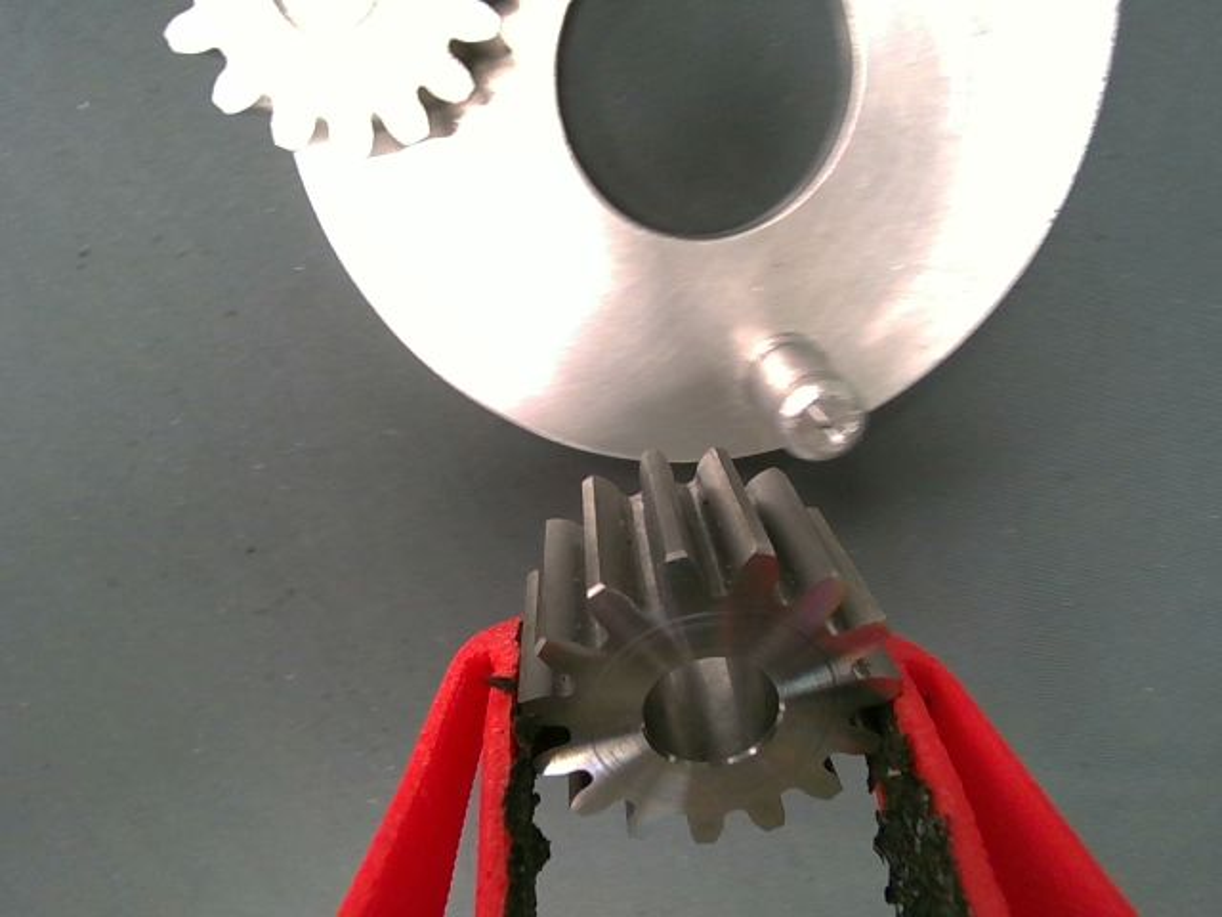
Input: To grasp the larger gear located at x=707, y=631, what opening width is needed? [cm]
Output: 3.8 cm
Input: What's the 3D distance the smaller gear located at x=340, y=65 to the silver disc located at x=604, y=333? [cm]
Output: 6.2 cm
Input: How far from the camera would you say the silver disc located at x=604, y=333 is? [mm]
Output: 142 mm
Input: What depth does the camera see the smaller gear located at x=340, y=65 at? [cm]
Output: 9.6 cm
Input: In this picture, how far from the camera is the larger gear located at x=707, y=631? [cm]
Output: 7.7 cm
